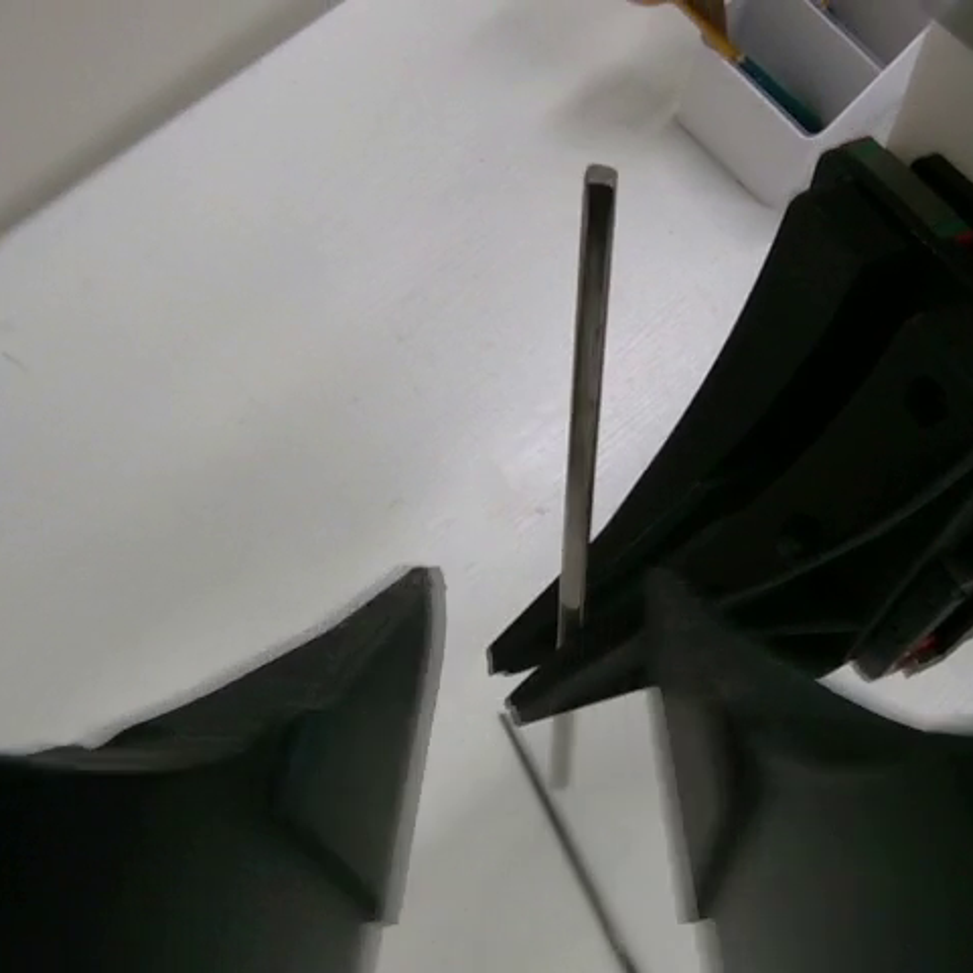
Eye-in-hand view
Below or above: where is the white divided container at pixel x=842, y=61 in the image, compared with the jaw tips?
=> The white divided container at pixel x=842, y=61 appears above the jaw tips in the image.
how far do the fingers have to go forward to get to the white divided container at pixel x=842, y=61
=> About 15.3 inches, forward only.
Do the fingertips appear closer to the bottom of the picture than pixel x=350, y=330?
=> Yes.
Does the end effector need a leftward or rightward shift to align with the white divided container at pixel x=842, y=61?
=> Right.
